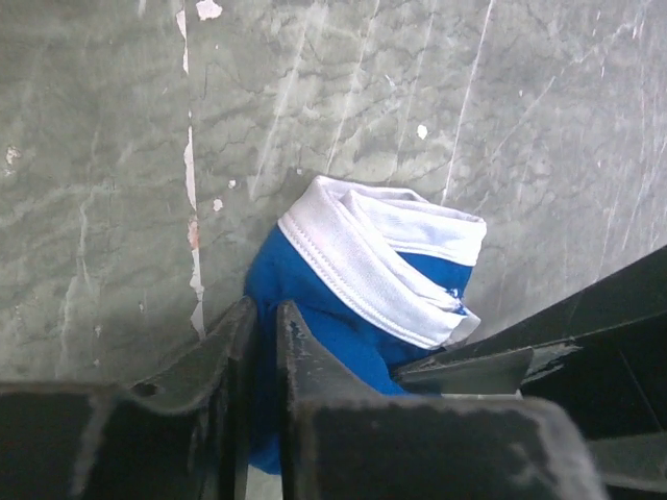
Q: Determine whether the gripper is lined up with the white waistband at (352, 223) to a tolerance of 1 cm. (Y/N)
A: N
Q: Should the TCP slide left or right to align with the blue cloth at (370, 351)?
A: Right
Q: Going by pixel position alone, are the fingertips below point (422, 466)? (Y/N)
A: N
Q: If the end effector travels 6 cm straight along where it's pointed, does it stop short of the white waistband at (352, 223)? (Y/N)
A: N
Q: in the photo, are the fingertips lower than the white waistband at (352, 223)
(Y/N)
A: Y
